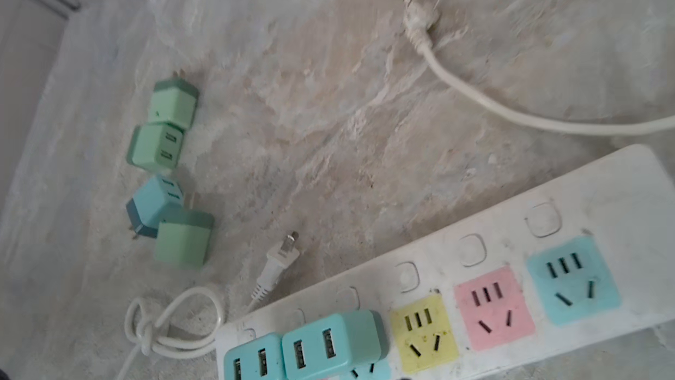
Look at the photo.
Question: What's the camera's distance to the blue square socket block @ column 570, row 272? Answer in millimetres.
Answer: 192

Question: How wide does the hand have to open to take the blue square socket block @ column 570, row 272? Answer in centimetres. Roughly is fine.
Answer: 4

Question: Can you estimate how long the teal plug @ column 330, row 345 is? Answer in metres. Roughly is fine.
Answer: 0.05

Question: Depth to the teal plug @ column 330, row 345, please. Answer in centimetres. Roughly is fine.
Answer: 19

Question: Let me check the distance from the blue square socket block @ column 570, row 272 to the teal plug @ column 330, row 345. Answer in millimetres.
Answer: 131

